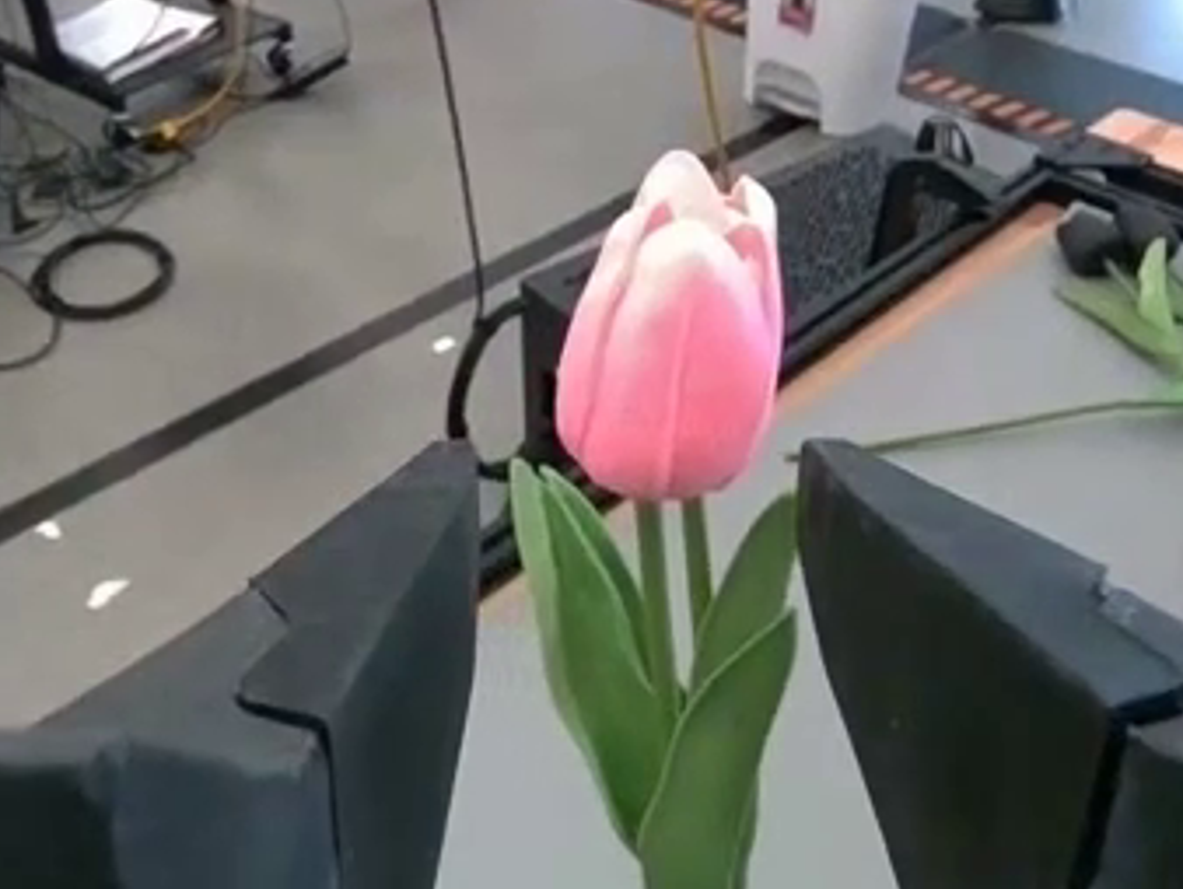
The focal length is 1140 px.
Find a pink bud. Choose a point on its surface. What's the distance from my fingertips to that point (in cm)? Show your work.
Where the fingertips would meet: at (639, 510), depth ≈ 11.0 cm
Pink bud: at (670, 355), depth ≈ 16.4 cm
Forward = object depth - fingertip depth = 16.4 - 11.0 = 5.4 cm
Right of the fingertips ≈ 0.9 cm
Down from the fingertips ≈ -1.3 cm
Straight-line distance = √(forward² + right² + down²) = √(5.4² + 0.9² + (-1.3)²) = 5.6 cm
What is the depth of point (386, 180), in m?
2.522
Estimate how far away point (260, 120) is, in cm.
277.7
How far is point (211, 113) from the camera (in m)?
2.754
